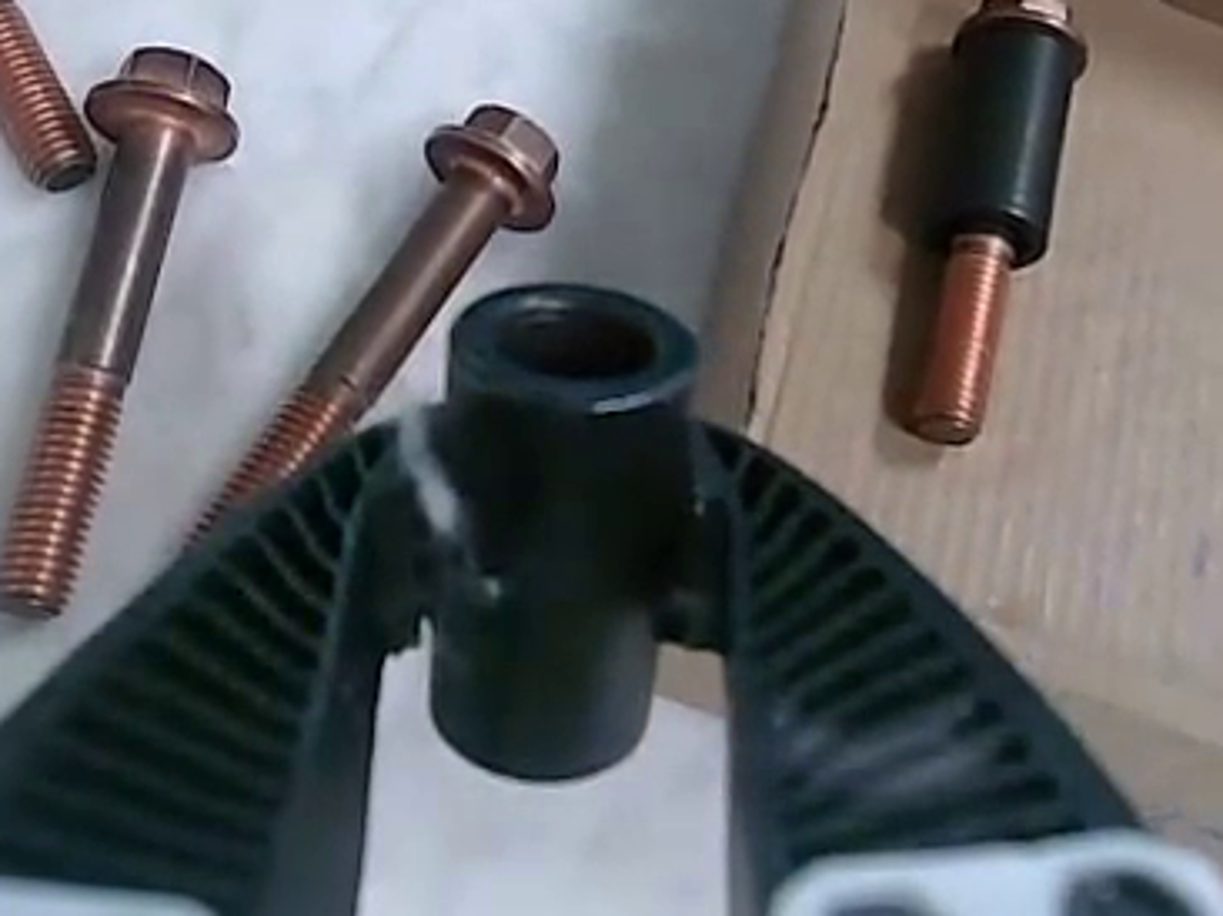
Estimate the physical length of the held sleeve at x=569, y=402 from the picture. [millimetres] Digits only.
42

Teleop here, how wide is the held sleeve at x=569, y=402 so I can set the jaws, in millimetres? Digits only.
18

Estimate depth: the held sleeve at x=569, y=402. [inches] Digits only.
4.4

